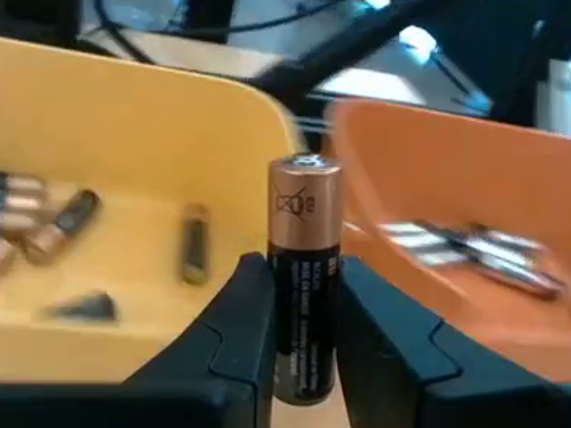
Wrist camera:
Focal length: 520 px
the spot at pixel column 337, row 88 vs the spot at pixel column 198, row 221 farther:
The spot at pixel column 337, row 88
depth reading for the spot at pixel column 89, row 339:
175 mm
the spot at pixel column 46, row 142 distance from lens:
263 mm
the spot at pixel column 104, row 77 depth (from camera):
248 mm
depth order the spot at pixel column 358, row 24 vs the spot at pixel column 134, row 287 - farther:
The spot at pixel column 358, row 24
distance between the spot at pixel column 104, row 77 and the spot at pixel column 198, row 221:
90 mm
